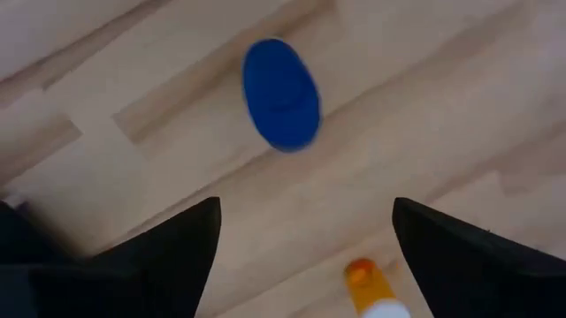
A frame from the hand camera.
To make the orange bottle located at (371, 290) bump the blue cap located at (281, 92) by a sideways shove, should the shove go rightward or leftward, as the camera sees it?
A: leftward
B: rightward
A: leftward
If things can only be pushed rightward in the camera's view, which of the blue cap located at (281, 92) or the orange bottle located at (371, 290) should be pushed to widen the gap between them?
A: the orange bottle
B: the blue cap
A: the orange bottle
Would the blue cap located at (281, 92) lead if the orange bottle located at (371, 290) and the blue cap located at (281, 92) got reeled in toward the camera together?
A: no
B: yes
B: yes
